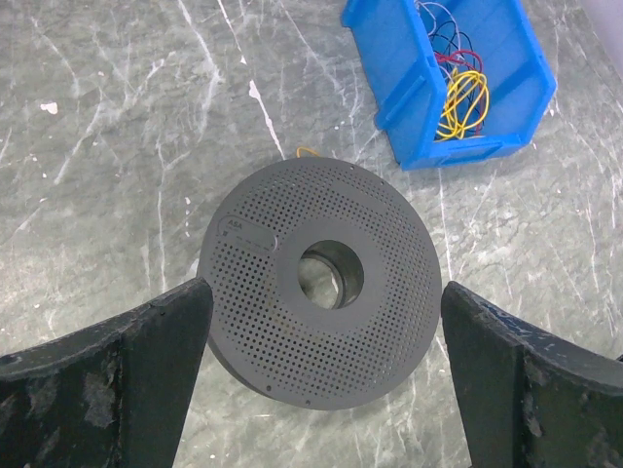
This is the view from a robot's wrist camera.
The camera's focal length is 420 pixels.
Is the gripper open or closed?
The gripper is open.
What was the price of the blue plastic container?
The photo cannot tell.
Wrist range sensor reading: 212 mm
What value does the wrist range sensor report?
The wrist range sensor reports 212 mm.
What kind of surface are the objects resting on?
A grey, marble-patterned surface with pale veins.
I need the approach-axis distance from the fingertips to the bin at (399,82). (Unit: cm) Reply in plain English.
Close to 29.1cm.
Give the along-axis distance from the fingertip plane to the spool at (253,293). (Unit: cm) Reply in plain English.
About 7.8cm along the axis.
